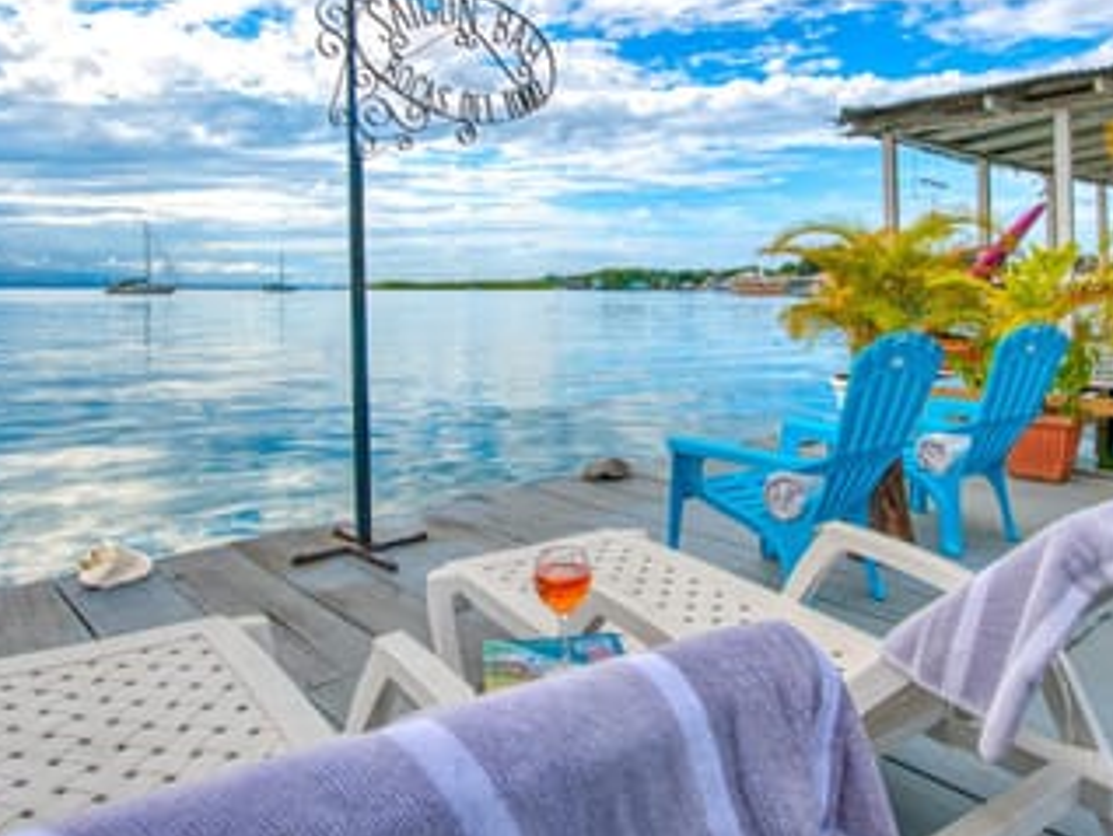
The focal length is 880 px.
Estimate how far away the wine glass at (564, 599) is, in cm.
147.9
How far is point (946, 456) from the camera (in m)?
3.58
